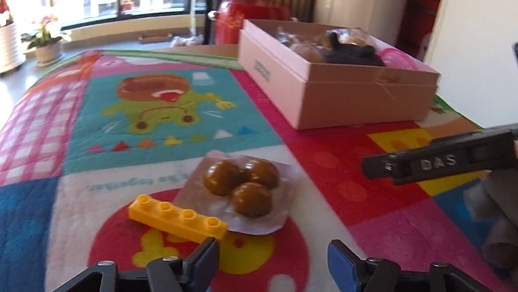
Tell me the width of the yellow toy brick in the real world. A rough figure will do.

2 cm

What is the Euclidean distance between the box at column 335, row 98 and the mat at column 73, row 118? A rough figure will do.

27 cm

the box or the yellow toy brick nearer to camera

the yellow toy brick

